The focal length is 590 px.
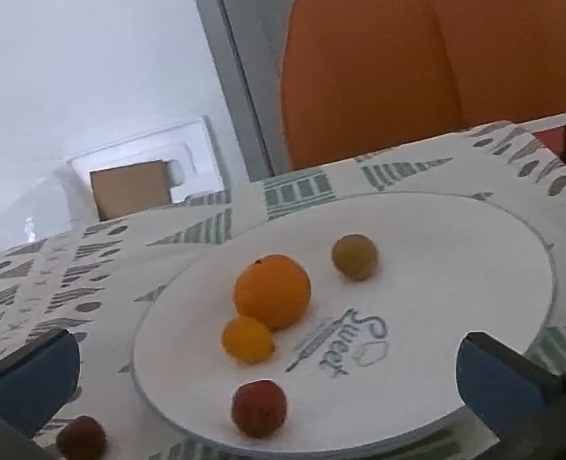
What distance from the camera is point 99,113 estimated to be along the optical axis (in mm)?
1707

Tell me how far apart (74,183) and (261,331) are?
1.554 metres

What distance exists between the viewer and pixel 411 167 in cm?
47.5

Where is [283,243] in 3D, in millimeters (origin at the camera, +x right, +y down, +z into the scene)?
(0, 8, 357)

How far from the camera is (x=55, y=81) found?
65.40 inches

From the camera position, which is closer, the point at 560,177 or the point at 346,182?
the point at 560,177

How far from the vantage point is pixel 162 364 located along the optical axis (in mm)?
278

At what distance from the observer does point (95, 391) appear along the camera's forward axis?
0.313m

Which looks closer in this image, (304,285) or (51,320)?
(304,285)

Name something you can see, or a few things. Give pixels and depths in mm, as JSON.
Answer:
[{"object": "plate", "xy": [478, 273], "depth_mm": 290}]

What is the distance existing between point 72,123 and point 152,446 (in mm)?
1620

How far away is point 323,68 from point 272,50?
0.975 m

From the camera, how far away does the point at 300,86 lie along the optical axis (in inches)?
27.76

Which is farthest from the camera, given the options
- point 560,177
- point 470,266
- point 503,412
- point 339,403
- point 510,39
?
point 510,39

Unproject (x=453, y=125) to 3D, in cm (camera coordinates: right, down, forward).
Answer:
(22.7, -13.6, 75.6)

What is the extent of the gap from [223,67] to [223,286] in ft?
4.623

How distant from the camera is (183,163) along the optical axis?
68.70 inches

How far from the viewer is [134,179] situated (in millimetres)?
1732
